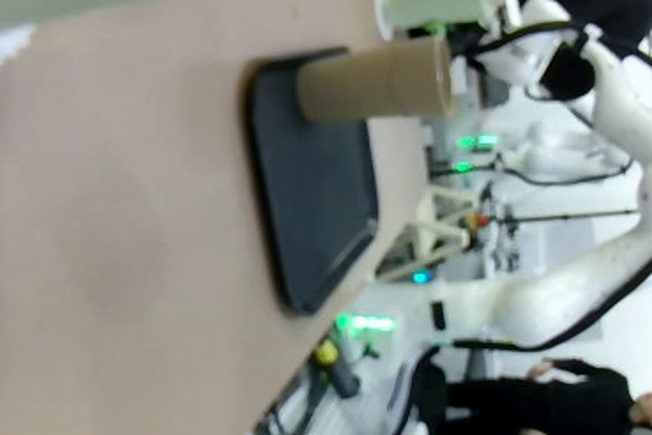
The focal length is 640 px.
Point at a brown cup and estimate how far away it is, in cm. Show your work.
Position in the image: (398, 80)
Endpoints: (372, 51), (375, 116)
Apparent size = √((375 - 372)² + (116 - 51)²) = 65 px
Actual size ≈ 6.2 cm
Depth = focal length · actual size / apparent size = 640 · 6.2 / 65 = 61.0 cm
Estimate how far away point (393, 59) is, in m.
0.56
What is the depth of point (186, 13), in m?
0.49
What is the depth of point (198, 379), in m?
0.49
